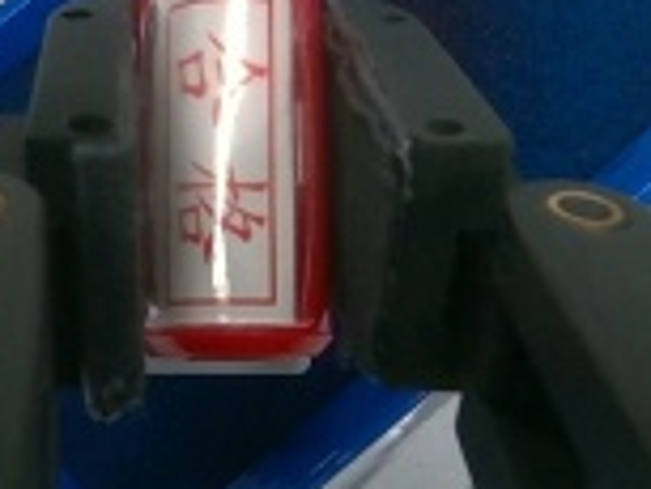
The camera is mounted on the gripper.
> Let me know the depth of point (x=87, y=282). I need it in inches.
3.4 inches
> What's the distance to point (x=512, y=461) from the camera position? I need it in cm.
8.3 centimeters
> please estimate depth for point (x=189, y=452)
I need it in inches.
5.1 inches
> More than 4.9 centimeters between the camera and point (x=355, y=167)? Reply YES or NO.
YES
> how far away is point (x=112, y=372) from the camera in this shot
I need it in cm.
9.0 centimeters
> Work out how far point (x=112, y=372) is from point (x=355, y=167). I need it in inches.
1.3 inches
